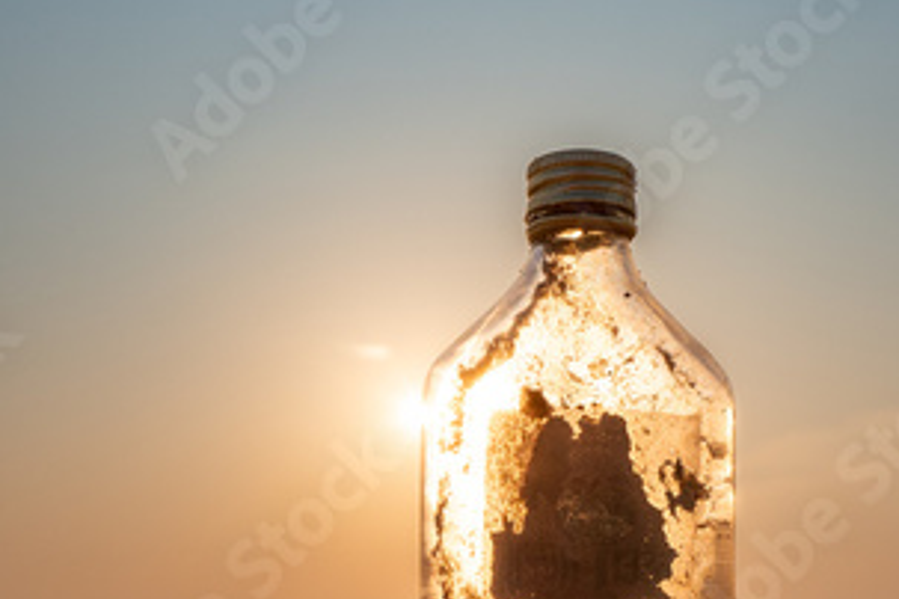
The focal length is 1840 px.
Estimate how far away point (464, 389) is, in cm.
47.8
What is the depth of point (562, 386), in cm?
46.6
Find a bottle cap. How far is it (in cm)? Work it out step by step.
Pixel: (580, 194)
Edge pixels: (526, 197), (633, 191)
Size in pixels = √((633 − 526)² + (197 − 191)²) = 107 px
Actual size ≈ 2.8 cm
Depth = focal length × actual size / size in pixels = 1840 × 2.8 / 107 = 48.1 cm
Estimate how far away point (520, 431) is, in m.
0.463
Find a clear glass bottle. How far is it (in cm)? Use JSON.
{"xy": [580, 502], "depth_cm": 45.3}
